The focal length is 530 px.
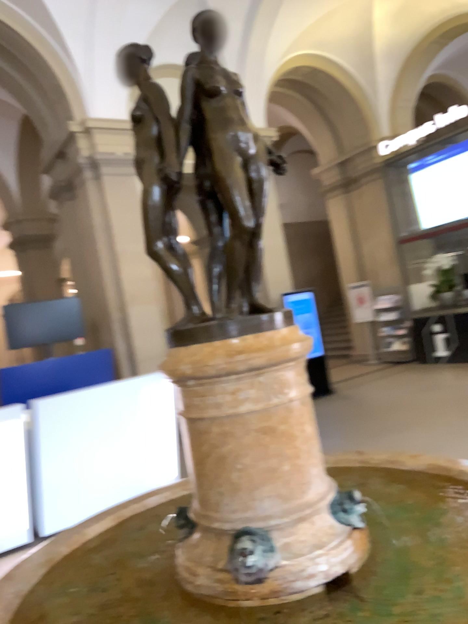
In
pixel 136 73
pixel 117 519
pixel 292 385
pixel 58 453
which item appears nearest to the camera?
pixel 292 385

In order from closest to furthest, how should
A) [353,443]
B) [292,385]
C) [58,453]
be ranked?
[292,385]
[353,443]
[58,453]

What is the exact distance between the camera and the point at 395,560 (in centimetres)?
170

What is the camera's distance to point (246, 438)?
158 cm

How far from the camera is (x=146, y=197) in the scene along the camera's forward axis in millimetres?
1710

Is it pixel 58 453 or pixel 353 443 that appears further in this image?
pixel 58 453

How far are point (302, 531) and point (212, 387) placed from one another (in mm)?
509

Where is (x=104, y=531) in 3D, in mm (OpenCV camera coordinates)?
(-555, 943, 2240)

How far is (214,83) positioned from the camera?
163cm

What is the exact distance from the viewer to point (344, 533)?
63.6 inches

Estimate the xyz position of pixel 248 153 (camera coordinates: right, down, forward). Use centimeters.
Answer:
(4, -49, 165)

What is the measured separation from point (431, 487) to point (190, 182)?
5.25 ft

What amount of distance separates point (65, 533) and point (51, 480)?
2.50 m

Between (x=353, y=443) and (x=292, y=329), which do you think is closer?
(x=292, y=329)

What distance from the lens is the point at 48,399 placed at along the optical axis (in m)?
4.50

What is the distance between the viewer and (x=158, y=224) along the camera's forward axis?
172cm

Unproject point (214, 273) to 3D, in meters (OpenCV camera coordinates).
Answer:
(-0.07, -0.13, 1.90)

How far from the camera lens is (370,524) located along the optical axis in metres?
1.94

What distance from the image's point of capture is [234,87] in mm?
1659

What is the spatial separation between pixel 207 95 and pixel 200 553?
56.0 inches

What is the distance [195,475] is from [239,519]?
0.19m

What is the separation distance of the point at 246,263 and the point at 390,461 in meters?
1.31

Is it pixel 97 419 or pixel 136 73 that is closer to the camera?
pixel 136 73
